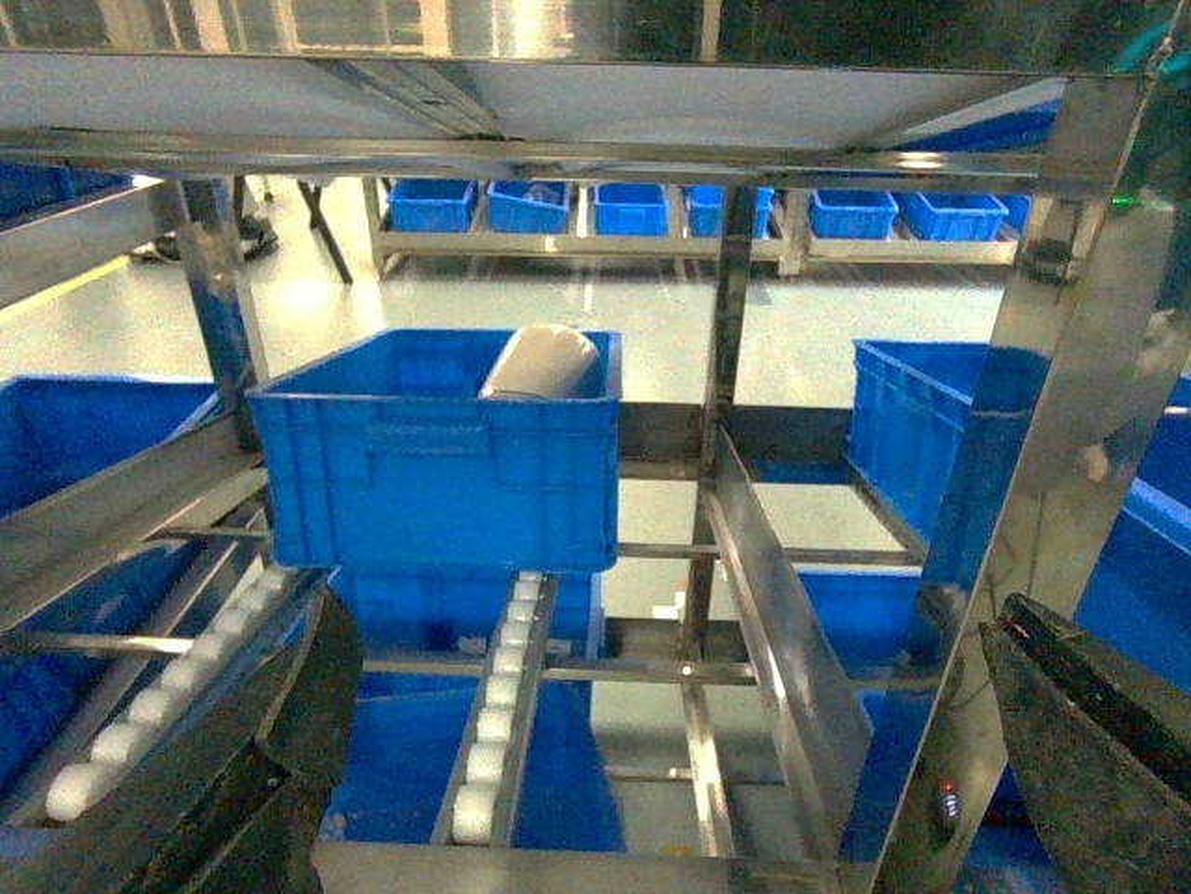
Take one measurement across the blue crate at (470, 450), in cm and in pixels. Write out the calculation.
Real size: about 29.9 cm
Edge pixels: (264, 449), (616, 452)
Apparent size = sqrt((616 - 264)^2 + (452 - 449)^2) = 352 px
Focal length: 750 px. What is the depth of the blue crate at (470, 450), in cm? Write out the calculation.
Depth = focal length * real size / apparent size = 750 * 29.9 / 352 = 63.7 cm
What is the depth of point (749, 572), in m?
0.703
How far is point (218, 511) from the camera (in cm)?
90.6
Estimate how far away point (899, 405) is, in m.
0.853
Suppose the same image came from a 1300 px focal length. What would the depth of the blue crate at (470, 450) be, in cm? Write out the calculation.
Depth = focal length * real size / apparent size = 1300 * 29.9 / 352 = 110.4 cm
